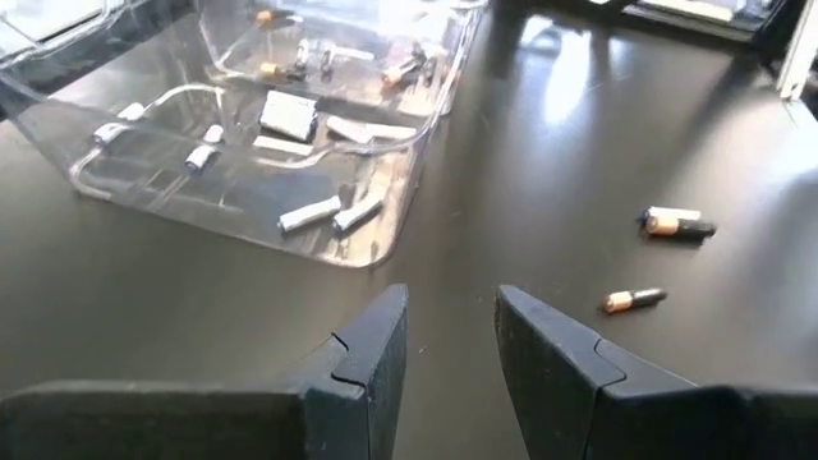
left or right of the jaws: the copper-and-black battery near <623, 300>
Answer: right
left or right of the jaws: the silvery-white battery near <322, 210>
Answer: left
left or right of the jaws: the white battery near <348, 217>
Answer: left
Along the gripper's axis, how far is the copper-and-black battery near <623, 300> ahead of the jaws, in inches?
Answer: roughly 5.2 inches
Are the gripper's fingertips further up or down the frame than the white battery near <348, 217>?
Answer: down
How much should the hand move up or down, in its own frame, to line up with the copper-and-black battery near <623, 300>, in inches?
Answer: down: 2.8 inches
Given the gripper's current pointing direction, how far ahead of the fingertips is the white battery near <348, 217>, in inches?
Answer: roughly 6.9 inches
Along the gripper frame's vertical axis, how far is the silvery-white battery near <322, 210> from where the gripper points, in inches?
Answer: down: 1.1 inches
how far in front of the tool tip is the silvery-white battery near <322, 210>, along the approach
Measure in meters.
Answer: roughly 0.178 meters
